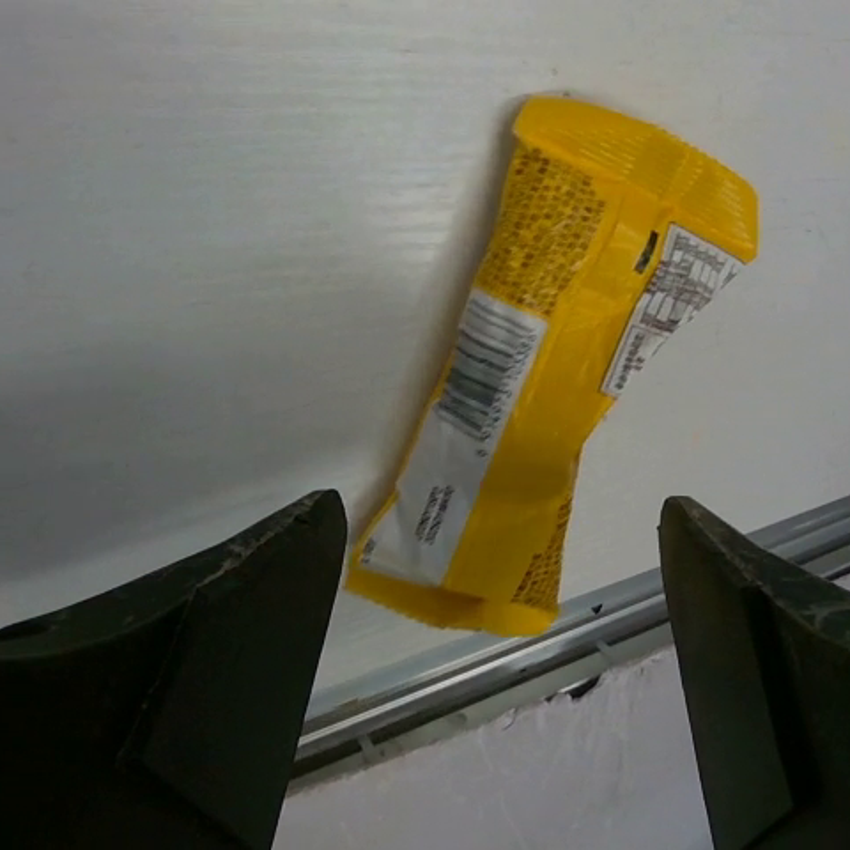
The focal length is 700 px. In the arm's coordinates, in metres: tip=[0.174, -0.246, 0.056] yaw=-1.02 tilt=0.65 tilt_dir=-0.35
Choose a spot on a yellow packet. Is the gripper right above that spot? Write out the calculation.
Yellow packet: at (625, 229)
Going straight down, the gripper lands at: (467, 478)
Error right in the picture ≈ 0.040 m
Error up in the picture ≈ 0.052 m
Picture right, in the arm's axes = (cos(yaw), sin(yaw)) = (cos(-1.02), sin(-1.02)) = (0.523, -0.852)
Picture up, in the arm's axes = (-sin(yaw), cos(yaw)) = (0.852, 0.523)
Move = error right × picture right + error up × picture up = 0.040 × (0.523, -0.852) + 0.052 × (0.852, 0.523) = (0.065, -0.007) m
Target = tip + move = (0.174, -0.246) + (0.065, -0.007) = (0.239, -0.253) m
Distance to move = √(0.065² + (-0.007)²) = 0.065 m
Lined up (within 0.02 m)? 0.065 ≥ 0.02, so no
